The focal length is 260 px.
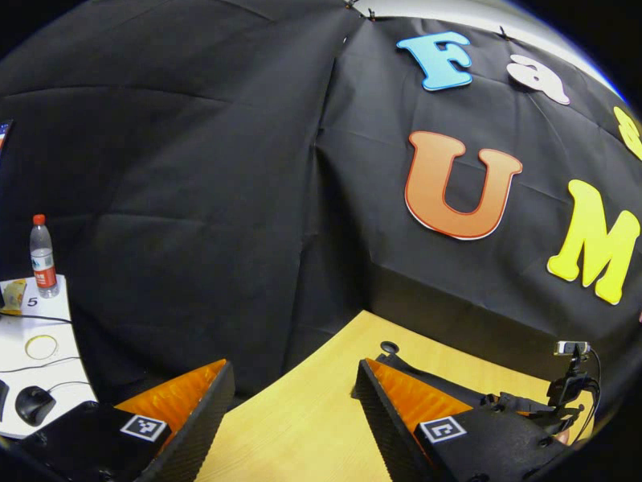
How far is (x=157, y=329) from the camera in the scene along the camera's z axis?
21.43 inches

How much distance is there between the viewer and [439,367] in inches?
20.87

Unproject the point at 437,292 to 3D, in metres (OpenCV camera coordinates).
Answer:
(0.315, 0.149, 0.627)

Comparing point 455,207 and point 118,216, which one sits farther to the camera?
point 455,207

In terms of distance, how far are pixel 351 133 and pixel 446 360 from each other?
0.77m

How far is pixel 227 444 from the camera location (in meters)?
0.24

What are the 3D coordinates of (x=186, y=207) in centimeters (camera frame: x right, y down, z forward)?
(-31.2, -9.6, 54.1)

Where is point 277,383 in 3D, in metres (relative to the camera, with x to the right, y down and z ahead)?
(-0.075, 0.288, 0.390)

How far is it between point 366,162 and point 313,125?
8.10 inches

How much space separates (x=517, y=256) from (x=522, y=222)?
0.10 meters

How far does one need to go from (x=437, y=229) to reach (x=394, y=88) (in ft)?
1.71

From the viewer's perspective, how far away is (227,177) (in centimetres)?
58.8

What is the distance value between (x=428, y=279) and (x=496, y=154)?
0.44 m

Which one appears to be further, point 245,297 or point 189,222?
point 245,297

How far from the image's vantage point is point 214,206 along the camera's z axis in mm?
585

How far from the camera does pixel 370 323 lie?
2.240ft

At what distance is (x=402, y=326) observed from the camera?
730mm

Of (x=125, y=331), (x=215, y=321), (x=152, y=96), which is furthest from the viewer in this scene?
(x=215, y=321)

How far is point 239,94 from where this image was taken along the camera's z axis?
540 millimetres

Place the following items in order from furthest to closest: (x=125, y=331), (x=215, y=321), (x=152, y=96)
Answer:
(x=215, y=321) → (x=125, y=331) → (x=152, y=96)

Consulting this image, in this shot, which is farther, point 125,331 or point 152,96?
point 125,331

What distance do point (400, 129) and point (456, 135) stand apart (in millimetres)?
167

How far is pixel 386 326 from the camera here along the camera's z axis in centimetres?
69.1
